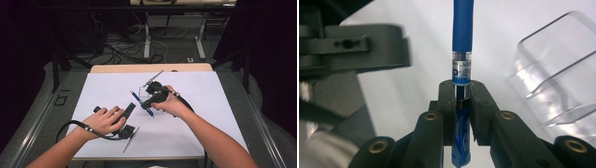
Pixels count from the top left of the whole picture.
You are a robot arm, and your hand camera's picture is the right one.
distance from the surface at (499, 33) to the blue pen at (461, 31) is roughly 21 centimetres
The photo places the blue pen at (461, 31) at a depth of 9 centimetres.
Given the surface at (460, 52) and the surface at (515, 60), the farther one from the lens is the surface at (515, 60).
